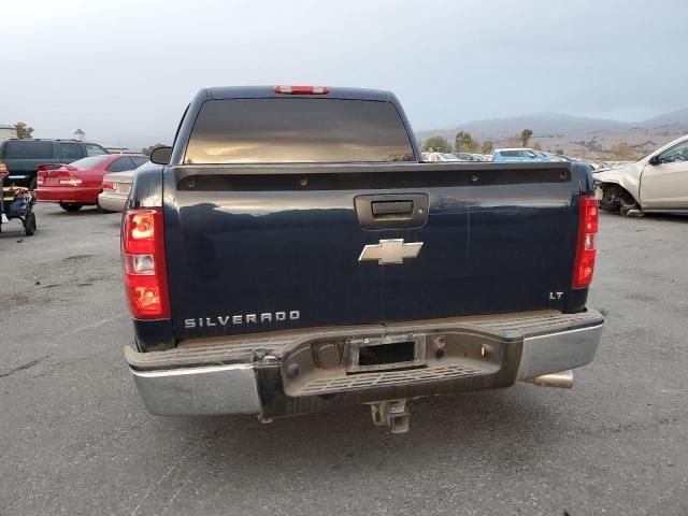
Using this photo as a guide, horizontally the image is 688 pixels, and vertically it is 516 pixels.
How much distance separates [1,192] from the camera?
9344mm

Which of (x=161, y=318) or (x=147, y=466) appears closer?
(x=161, y=318)

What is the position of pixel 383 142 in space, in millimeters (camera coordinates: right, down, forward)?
(302, -888, 3980)

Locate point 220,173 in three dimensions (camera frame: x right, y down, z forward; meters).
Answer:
(-0.52, -0.36, 2.19)

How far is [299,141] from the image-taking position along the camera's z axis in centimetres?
369

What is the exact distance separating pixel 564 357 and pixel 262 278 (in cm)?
153

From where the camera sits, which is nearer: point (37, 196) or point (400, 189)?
point (400, 189)

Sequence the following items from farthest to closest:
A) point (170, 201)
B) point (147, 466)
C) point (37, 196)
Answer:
point (37, 196) > point (147, 466) > point (170, 201)

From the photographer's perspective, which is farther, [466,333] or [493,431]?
[493,431]

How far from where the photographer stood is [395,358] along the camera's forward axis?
8.11 ft

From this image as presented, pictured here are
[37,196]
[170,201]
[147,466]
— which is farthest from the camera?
[37,196]

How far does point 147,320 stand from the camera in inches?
88.7

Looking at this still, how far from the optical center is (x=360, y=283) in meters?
2.40

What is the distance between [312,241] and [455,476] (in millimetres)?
1393

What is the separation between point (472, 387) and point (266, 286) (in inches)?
43.1

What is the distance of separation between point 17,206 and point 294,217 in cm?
961

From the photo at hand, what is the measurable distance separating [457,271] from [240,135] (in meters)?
1.92

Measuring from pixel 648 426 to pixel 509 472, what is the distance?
1.05 m

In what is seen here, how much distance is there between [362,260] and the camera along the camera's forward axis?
2.37 m

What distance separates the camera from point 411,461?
2.74 meters

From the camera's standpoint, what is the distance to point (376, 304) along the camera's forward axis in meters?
2.45

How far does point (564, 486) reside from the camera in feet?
8.21

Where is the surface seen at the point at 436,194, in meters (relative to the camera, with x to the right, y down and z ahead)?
(0.43, -0.30, 2.42)
